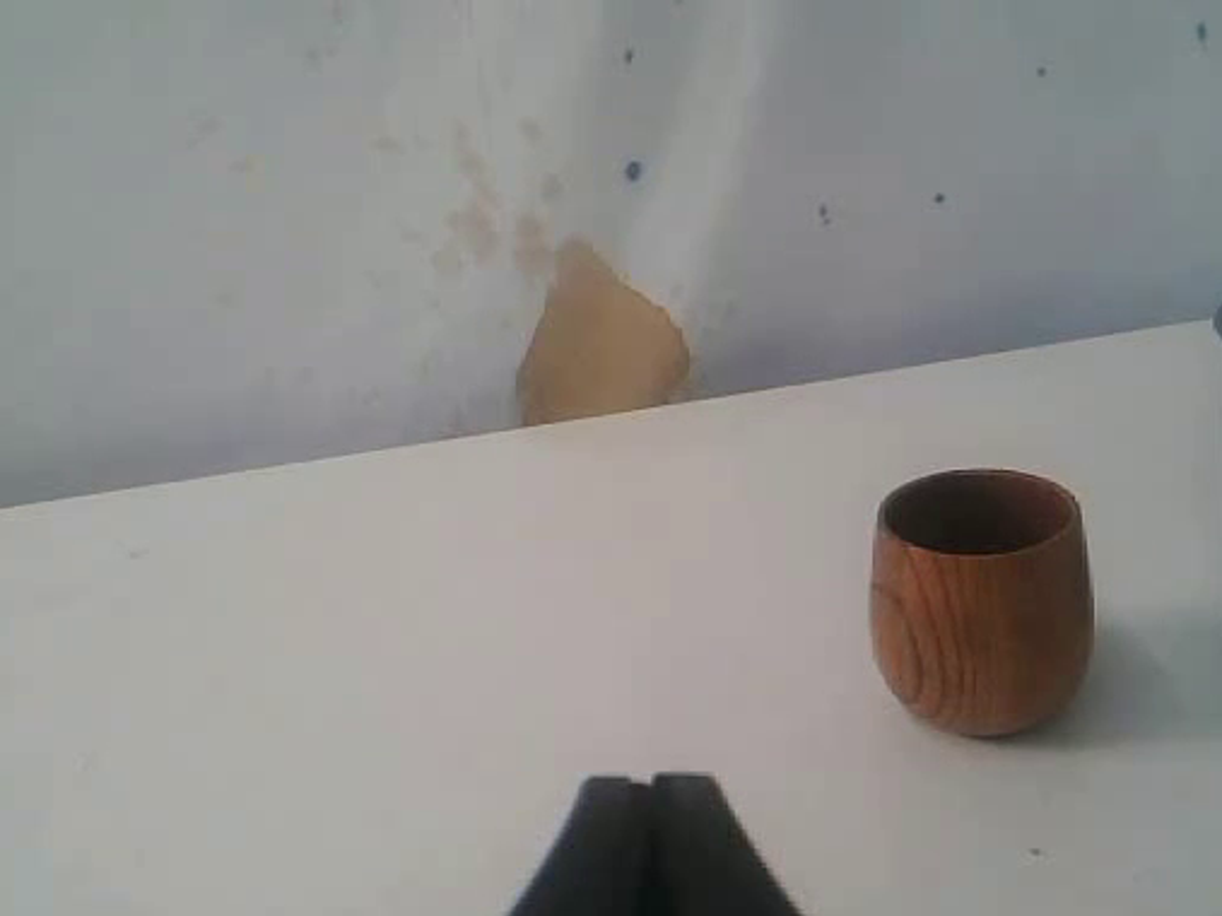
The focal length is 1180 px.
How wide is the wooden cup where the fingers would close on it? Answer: approx. 0.072 meters
